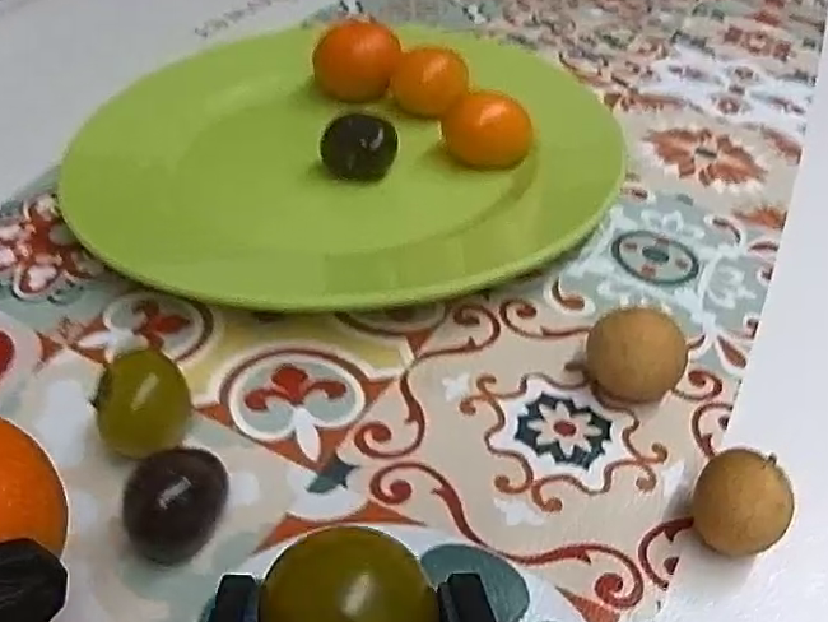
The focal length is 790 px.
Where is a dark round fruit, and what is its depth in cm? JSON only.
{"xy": [178, 493], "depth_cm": 17.6}
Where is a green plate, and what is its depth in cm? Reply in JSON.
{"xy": [199, 182], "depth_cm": 29.8}
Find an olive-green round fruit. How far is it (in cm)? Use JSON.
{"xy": [348, 608], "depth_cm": 10.7}
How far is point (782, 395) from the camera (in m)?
0.214
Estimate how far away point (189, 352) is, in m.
0.237
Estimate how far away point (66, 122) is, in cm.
36.2
